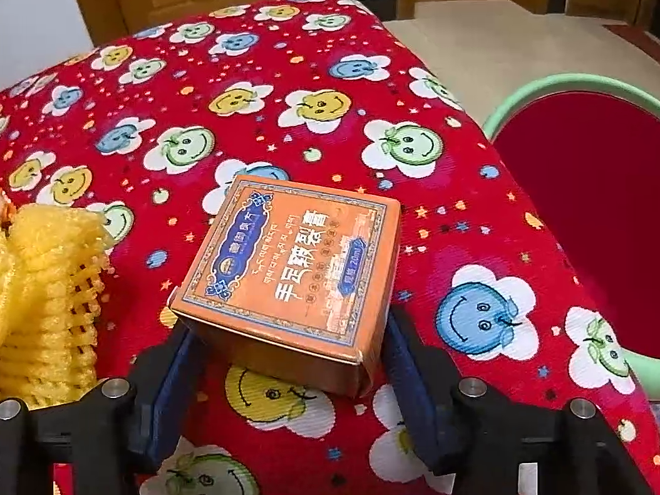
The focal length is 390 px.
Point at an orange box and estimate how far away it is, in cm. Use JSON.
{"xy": [287, 286], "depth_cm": 8.8}
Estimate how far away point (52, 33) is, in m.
1.25
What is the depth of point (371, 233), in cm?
9.4
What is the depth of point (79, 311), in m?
0.11
